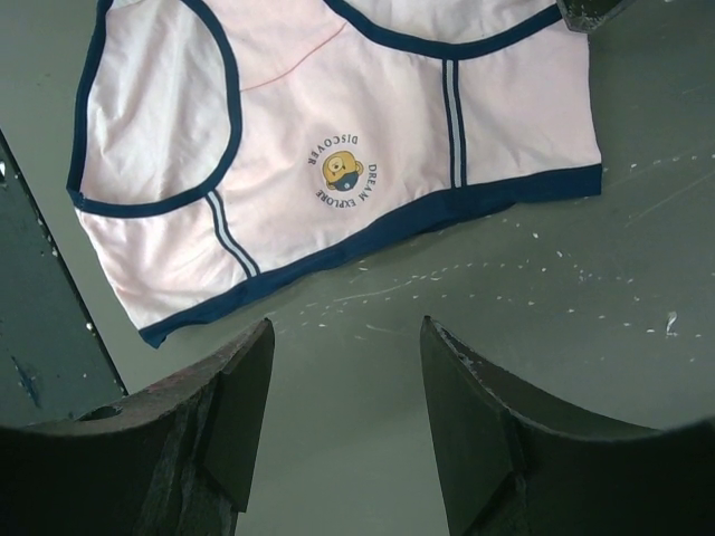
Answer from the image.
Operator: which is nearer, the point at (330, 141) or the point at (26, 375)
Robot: the point at (330, 141)
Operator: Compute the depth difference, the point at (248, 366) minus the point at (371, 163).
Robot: -12.8 cm
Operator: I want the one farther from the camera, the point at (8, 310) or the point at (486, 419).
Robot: the point at (8, 310)
